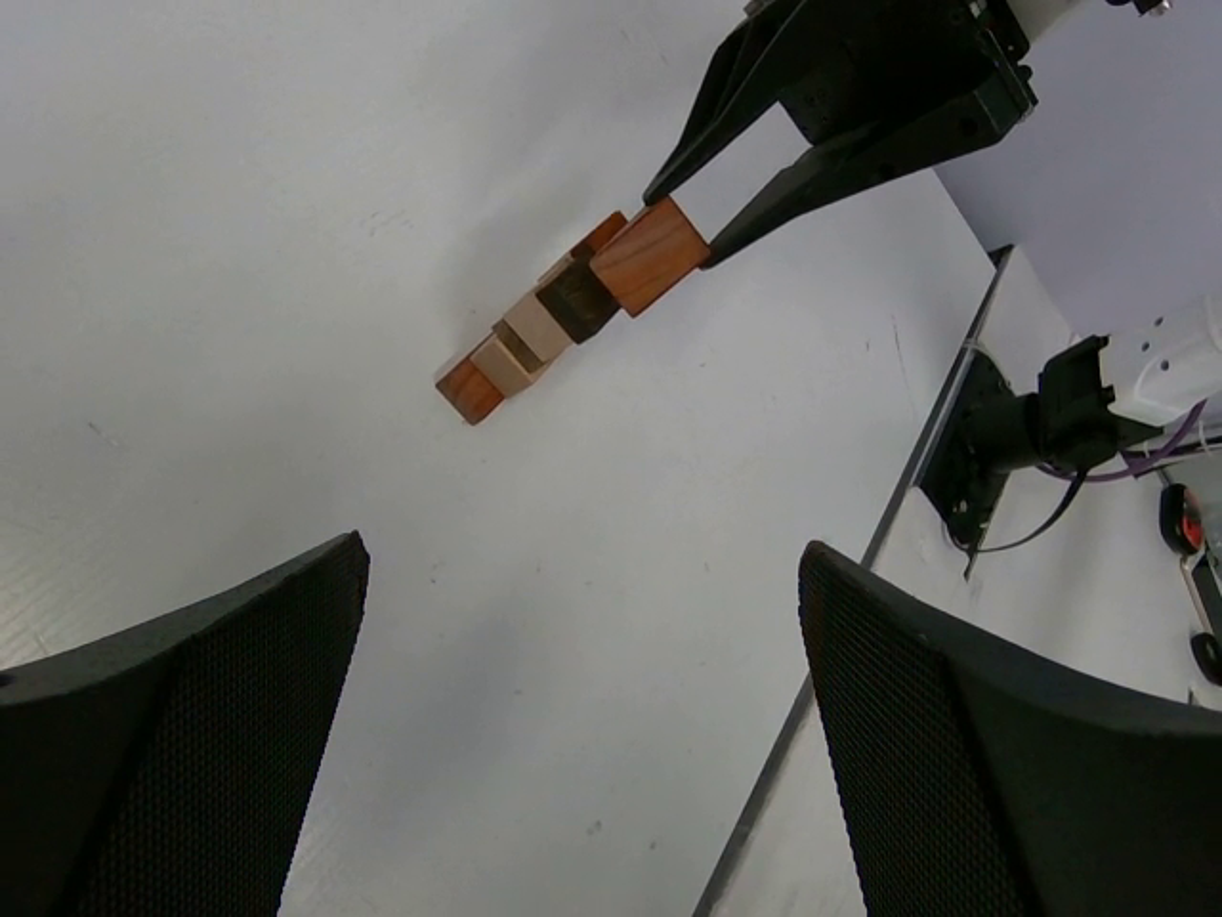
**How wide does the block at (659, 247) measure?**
4.1 centimetres

